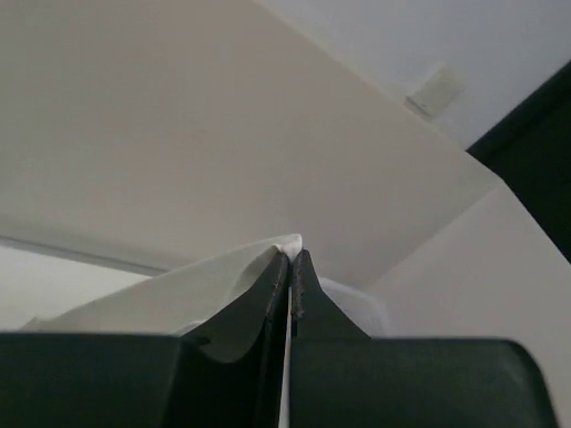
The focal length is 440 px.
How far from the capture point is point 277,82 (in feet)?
2.045

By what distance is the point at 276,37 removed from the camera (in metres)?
0.573

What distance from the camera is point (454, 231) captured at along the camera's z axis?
1.039 meters

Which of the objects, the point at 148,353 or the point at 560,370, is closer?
the point at 148,353

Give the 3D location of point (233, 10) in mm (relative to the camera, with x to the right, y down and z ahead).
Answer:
(-64, -251, 535)

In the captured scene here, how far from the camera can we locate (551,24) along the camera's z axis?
810mm

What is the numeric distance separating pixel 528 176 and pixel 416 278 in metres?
0.607

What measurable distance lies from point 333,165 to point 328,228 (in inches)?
7.46

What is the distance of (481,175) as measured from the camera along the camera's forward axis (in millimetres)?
916

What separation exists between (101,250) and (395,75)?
2.073 ft

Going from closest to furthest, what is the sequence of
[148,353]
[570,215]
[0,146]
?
[148,353]
[0,146]
[570,215]

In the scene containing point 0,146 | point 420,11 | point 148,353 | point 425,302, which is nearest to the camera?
point 148,353

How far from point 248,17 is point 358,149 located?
30.9cm

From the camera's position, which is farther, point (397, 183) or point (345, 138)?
point (397, 183)

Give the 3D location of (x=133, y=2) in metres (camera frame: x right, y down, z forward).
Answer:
(-0.174, -0.242, 0.502)

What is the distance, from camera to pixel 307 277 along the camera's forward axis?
115 mm

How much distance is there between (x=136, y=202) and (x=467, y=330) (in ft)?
2.439

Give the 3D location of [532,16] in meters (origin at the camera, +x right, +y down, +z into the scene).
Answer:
(0.467, -0.374, 0.785)

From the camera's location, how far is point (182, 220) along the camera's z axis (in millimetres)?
799

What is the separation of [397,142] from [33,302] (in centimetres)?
65.2

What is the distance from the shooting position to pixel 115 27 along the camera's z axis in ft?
1.698

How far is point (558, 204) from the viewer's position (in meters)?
1.342
